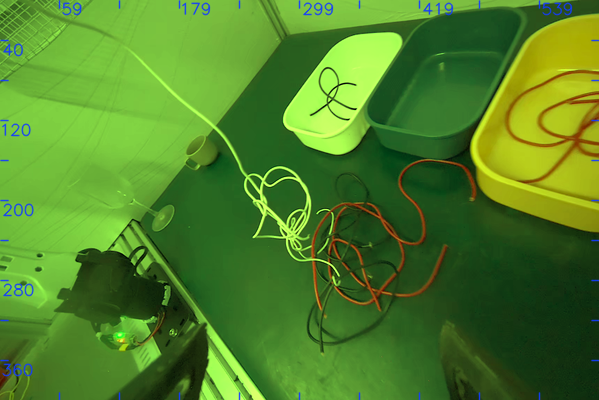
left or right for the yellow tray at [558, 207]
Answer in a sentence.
From the hand's current position, the yellow tray at [558, 207] is to the right.
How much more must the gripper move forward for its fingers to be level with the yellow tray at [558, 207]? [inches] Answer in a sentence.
Measured along the approach axis, the fingertips are short of the yellow tray at [558, 207] by 5.2 inches.
